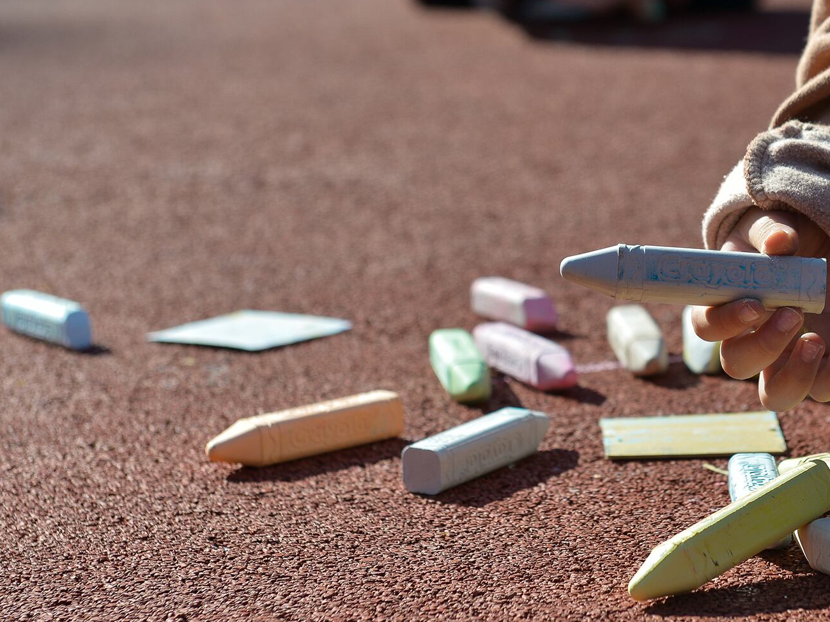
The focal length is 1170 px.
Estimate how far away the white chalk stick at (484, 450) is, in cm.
230.5
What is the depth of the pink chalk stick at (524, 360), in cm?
284.2
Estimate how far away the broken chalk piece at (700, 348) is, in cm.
284.2
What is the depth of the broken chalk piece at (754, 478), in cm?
215.9
